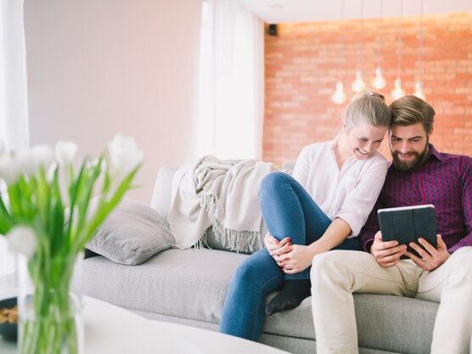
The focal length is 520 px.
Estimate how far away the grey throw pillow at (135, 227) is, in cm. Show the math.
Edges: (153, 209), (114, 262)
True span ≈ 27.0 cm
Apparent span = √((153 − 114)² + (262 − 209)²) = 66 px
Depth = focal length × true span / apparent span = 520 × 27.0 / 66 = 212.7 cm
